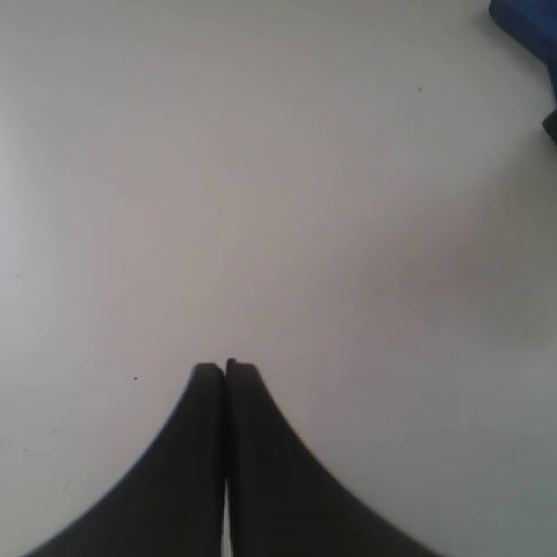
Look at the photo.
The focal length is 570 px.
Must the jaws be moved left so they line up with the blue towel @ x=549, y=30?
No.
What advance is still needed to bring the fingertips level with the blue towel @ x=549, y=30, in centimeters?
30.6 centimeters forward.
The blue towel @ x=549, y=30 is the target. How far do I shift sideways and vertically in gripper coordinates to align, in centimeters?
21.8 centimeters right and 7.6 centimeters up.
